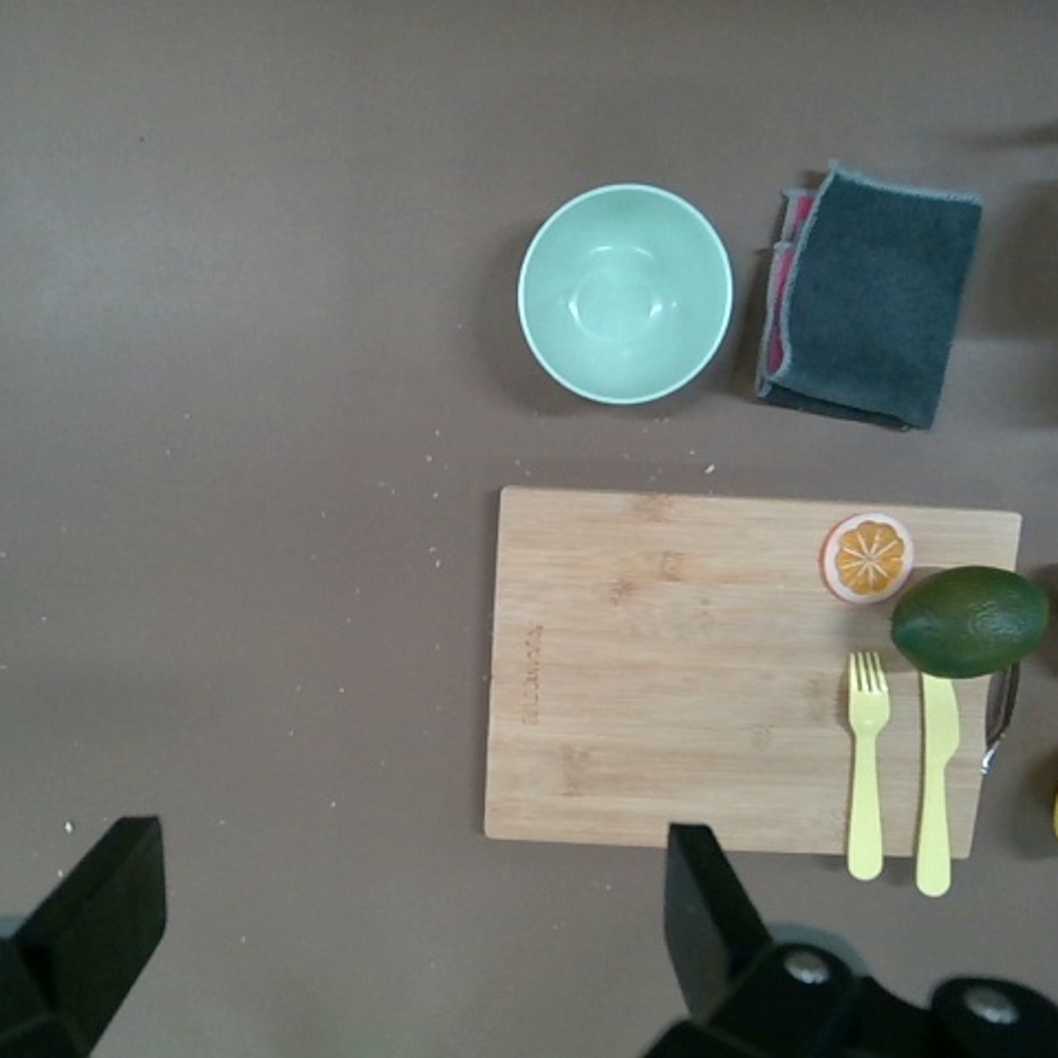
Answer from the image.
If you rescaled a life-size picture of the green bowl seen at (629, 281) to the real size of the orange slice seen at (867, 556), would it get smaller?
yes
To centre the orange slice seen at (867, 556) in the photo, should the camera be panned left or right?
right
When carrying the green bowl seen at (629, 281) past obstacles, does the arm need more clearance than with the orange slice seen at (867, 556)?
yes
